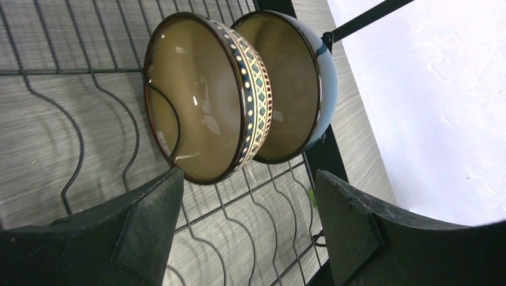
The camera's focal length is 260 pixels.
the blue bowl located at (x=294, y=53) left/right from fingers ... right by 3.2 centimetres
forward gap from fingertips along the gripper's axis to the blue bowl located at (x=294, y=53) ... 8.2 centimetres
